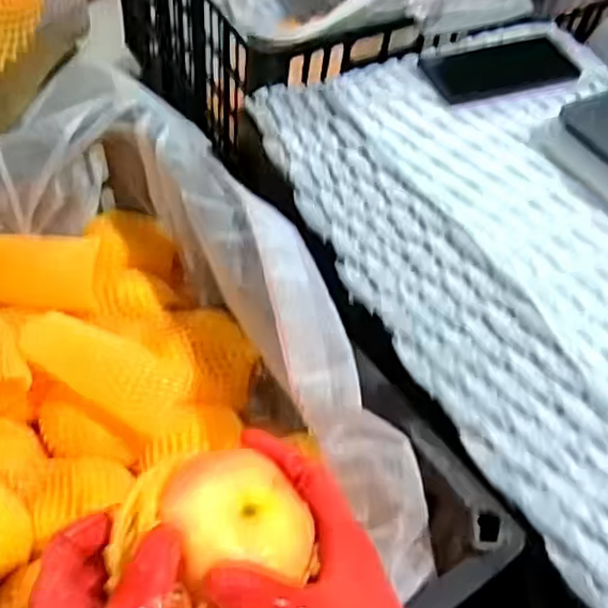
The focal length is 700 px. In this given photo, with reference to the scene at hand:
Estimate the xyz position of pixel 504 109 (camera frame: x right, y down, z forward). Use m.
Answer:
(0.207, -0.204, 0.751)

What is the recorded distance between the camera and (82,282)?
24.27 inches

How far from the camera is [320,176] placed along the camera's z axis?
67.2cm

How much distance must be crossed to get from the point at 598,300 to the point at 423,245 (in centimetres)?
14.9

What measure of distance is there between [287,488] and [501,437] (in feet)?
0.704

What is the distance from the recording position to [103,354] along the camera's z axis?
0.533 metres

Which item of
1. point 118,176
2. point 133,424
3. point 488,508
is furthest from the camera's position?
point 118,176

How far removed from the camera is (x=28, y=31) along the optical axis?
21.87 inches

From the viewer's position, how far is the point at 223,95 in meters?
0.868

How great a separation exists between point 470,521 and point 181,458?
17.8 centimetres

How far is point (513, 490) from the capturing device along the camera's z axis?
497mm

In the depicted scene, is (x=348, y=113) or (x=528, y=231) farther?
(x=348, y=113)

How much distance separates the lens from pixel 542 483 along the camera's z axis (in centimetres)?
50.0

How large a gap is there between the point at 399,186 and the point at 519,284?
5.88 inches

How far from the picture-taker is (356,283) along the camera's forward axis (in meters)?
0.604

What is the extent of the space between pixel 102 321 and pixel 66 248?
75 millimetres

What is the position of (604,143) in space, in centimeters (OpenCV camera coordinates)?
(27.4, -14.8, 67.1)

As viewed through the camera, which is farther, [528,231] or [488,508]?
[528,231]

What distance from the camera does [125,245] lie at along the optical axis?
664 millimetres

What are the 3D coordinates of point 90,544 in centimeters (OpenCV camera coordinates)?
(-11.1, 12.5, 35.4)

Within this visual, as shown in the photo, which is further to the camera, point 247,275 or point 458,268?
point 458,268

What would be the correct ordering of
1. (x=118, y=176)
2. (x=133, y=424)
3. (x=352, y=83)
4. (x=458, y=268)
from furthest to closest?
1. (x=352, y=83)
2. (x=118, y=176)
3. (x=458, y=268)
4. (x=133, y=424)

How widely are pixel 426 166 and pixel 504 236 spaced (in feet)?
0.352
